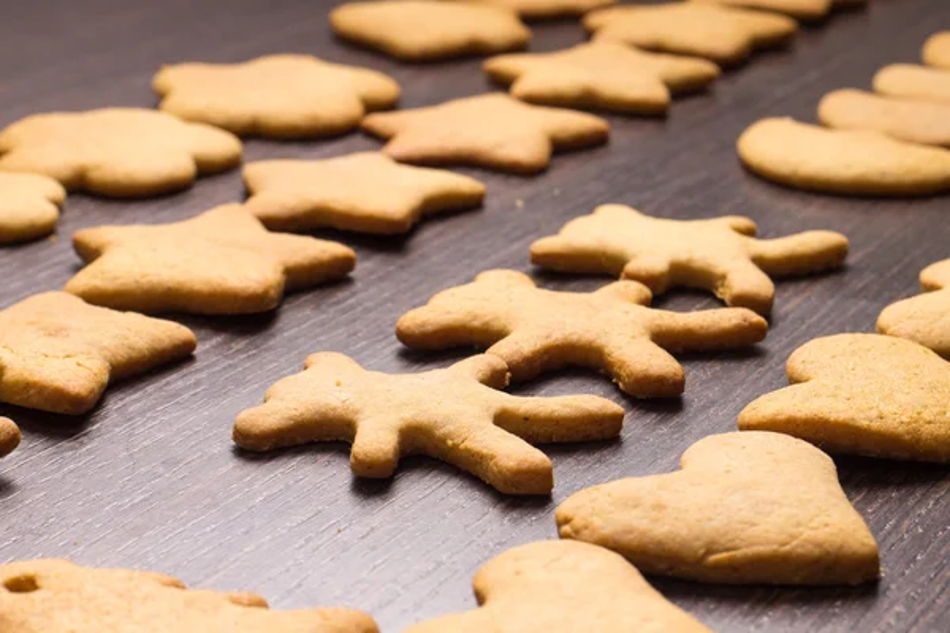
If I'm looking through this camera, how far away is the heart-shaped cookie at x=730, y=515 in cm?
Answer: ~36.2cm
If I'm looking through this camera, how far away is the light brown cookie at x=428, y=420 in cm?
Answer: ~39.0cm
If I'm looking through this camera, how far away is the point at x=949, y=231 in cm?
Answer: ~49.2cm
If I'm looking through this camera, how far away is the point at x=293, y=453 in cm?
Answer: ~39.5cm
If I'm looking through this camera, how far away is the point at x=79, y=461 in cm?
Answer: ~39.3cm
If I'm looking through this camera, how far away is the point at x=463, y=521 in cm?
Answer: ~37.6cm
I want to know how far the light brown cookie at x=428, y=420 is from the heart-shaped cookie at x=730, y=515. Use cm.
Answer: ~6.3cm
